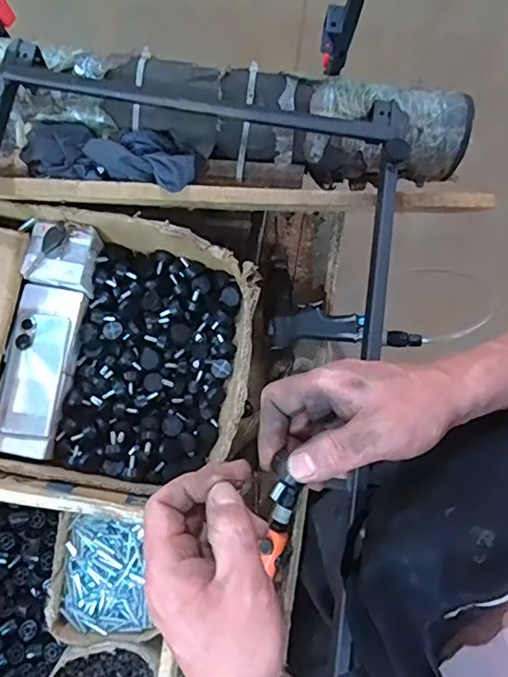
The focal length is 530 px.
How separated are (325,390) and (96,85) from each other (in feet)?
1.633

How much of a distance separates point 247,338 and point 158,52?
1678 mm

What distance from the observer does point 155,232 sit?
693 millimetres

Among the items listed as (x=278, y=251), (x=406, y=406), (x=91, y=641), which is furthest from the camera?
(x=278, y=251)

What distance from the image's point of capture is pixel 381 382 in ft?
1.182

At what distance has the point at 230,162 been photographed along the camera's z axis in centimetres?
70.4

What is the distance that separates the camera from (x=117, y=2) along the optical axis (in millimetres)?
1754

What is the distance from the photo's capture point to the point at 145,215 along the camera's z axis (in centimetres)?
71.4

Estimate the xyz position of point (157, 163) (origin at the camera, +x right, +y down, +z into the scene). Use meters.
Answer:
(-0.119, -0.215, 0.641)

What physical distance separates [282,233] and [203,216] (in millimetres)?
172

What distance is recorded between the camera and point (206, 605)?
314 millimetres

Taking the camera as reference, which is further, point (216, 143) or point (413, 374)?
point (216, 143)

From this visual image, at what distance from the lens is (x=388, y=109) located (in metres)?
0.653

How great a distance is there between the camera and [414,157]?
721 mm

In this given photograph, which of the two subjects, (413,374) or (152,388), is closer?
(413,374)

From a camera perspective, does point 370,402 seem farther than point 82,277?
No

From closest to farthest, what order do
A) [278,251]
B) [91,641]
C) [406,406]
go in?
[406,406]
[91,641]
[278,251]

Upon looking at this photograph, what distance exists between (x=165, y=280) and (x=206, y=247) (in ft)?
0.353

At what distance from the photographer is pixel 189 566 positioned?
0.327 meters

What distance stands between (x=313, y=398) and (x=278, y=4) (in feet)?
5.989

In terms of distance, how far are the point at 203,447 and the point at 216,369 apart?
106 millimetres

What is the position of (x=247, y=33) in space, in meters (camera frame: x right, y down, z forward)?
(-0.024, -1.103, 1.878)

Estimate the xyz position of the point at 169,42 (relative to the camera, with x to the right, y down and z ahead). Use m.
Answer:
(-0.311, -1.084, 1.891)
